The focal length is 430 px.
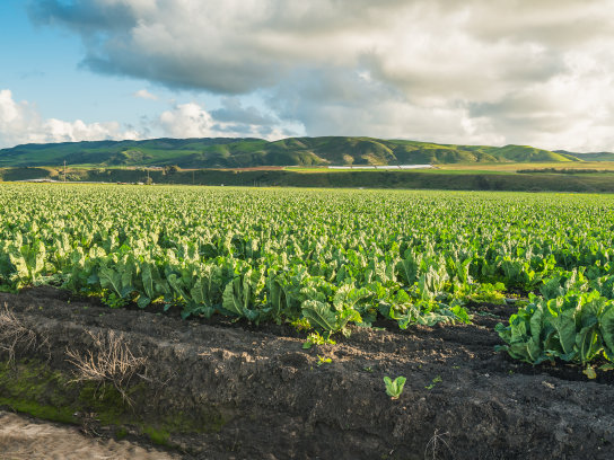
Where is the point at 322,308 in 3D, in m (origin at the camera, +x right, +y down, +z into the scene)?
(0.24, 1.24, 6.74)

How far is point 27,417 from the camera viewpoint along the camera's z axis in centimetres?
611

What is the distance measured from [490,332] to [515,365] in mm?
1604

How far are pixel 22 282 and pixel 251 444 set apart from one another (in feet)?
24.5

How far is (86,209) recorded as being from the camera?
2798 cm

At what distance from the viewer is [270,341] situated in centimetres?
689

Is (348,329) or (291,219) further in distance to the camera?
(291,219)

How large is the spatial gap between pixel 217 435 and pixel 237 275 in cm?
287

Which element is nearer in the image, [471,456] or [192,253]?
[471,456]

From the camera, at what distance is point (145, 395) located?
614 centimetres

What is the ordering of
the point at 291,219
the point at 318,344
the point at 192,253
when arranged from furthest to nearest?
the point at 291,219
the point at 192,253
the point at 318,344

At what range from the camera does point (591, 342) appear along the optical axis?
569 centimetres

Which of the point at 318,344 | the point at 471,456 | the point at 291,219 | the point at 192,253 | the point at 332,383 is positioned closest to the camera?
the point at 471,456

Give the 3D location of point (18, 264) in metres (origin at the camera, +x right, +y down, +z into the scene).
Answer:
(-6.49, 0.78, 9.63)

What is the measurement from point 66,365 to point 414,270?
7541mm

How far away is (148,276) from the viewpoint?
341 inches

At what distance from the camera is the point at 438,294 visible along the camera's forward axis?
9.03 meters

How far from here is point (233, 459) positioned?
524 centimetres

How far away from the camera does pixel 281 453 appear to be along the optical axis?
207 inches

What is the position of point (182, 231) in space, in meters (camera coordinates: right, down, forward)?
(-5.15, 0.07, 17.64)

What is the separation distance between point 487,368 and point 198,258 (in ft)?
21.1

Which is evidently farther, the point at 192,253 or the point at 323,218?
the point at 323,218

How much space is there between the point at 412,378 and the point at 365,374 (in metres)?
0.63
